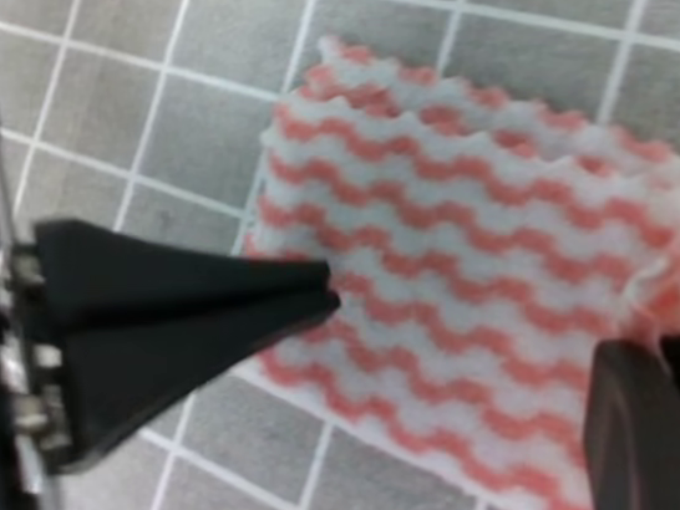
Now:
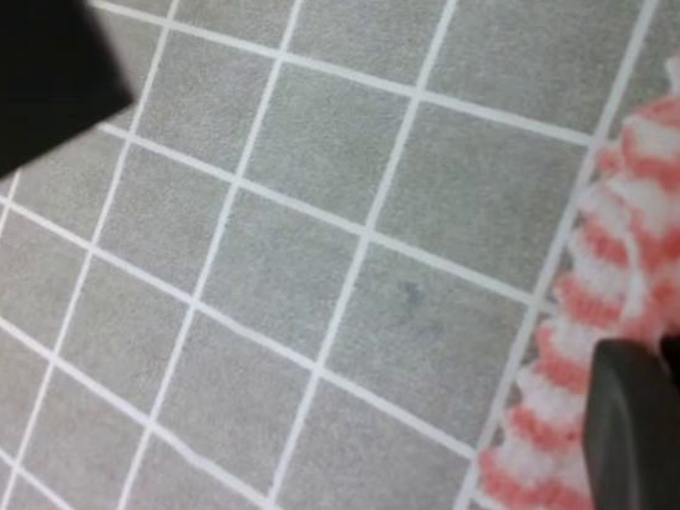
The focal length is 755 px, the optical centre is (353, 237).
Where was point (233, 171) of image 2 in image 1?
[32, 135]
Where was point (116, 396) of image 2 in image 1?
out of view
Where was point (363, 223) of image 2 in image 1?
[130, 169]
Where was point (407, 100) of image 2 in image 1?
[158, 73]
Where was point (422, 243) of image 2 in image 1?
[172, 180]
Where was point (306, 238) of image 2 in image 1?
[89, 184]
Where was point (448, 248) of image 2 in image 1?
[189, 182]
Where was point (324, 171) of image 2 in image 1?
[101, 131]
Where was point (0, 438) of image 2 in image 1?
out of view
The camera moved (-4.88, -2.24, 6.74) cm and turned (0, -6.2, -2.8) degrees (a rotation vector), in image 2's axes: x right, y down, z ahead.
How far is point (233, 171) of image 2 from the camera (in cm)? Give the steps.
Same point in image 1: (32, 135)
Lens distortion: small
Corrected for the turn = (32, 135) rotated by (0, 6.2, 2.8) degrees = (130, 126)
Parallax in x = 130 − 233 = -103 px
Pixels from centre = 130 − 353 = -223 px
Depth = (focal length × move right − pixels from centre × move ahead) / parallax = (755 × (-4.88) − (-223) × 6.74) / (-103) = (-3684.4 − (-1503.02)) / (-103) = -2181.38 / (-103) = 21.2 cm
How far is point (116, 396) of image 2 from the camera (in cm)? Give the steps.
Same point in image 1: out of view, so can't triangulate
Depth ≈ 23.4 cm
